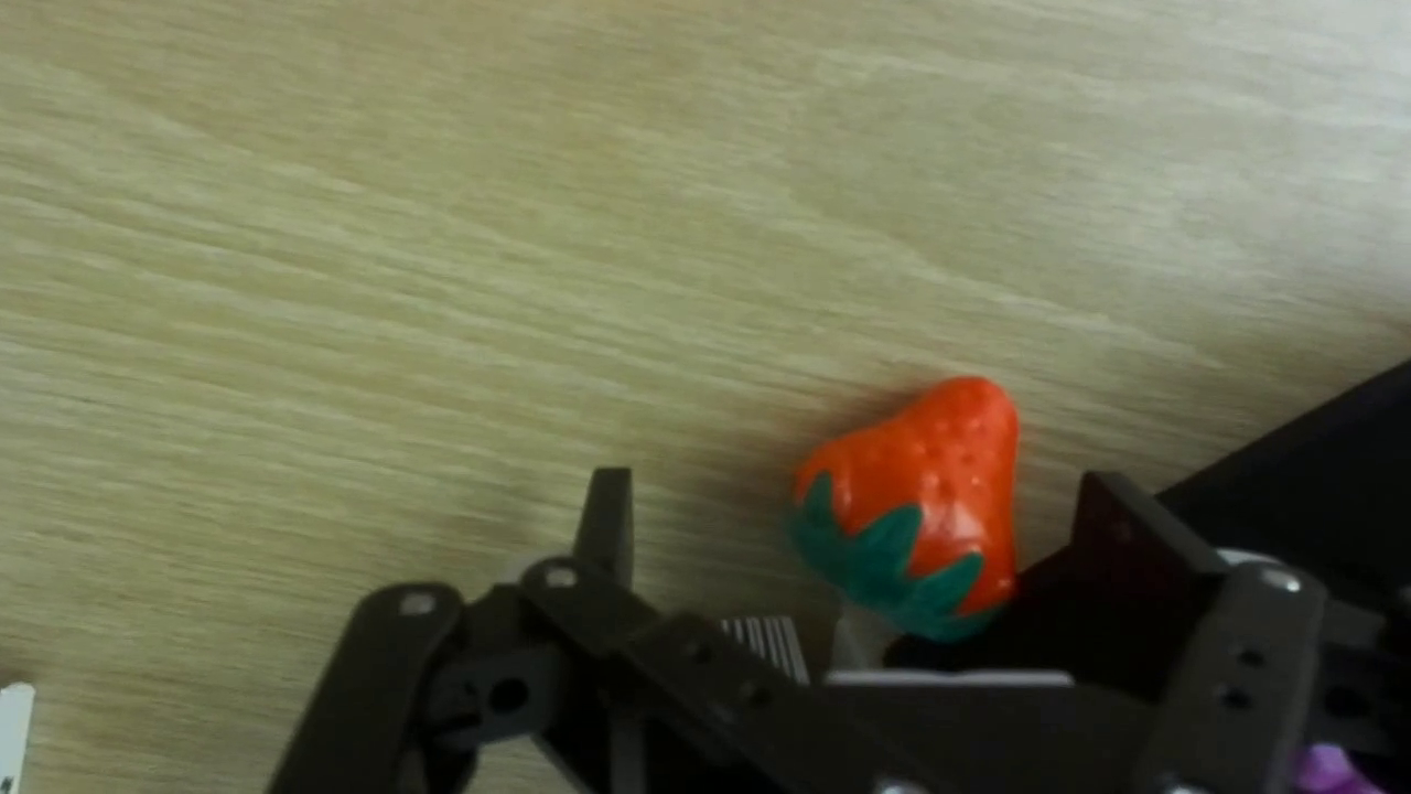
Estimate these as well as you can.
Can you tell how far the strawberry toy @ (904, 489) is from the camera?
5.6 in
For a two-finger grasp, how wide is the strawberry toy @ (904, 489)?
1.6 in
